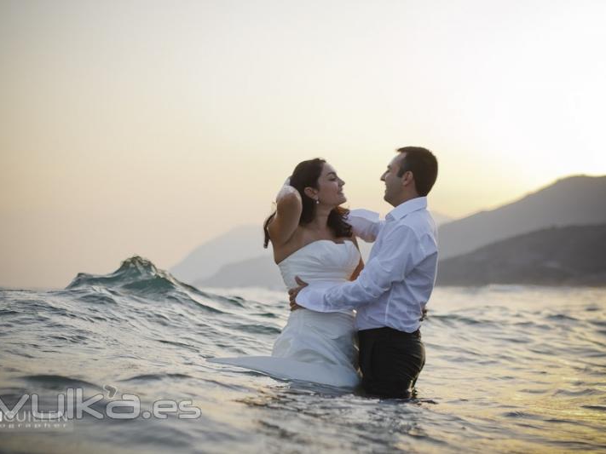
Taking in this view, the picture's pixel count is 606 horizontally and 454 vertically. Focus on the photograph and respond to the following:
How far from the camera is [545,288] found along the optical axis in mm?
56534

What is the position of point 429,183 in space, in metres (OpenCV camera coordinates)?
(1.13, -0.39, 5.26)

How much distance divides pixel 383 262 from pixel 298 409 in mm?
1417

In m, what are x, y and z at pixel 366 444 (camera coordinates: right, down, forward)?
(0.38, 1.29, 3.50)

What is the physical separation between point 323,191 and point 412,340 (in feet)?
5.26

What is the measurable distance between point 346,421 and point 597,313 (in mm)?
17744

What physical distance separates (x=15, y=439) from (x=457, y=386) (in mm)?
5215

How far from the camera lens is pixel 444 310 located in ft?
58.8

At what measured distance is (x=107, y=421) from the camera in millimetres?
3618

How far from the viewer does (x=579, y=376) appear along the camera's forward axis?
330 inches

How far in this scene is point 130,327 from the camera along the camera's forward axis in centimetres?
787

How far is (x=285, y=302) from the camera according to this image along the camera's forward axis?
1556 centimetres

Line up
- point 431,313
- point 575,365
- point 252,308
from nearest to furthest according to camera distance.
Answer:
1. point 575,365
2. point 252,308
3. point 431,313

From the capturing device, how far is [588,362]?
9607mm

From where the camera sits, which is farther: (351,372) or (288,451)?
(351,372)

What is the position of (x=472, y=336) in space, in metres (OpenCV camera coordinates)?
(3.40, 2.20, 11.81)

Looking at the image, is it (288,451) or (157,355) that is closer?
(288,451)

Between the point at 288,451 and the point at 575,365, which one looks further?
the point at 575,365

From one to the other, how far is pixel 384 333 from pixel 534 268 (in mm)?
81305

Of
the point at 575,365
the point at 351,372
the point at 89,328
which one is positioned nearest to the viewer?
the point at 351,372

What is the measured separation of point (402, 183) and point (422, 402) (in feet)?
6.39

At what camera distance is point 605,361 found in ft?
31.6

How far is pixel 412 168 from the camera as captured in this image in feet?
17.2
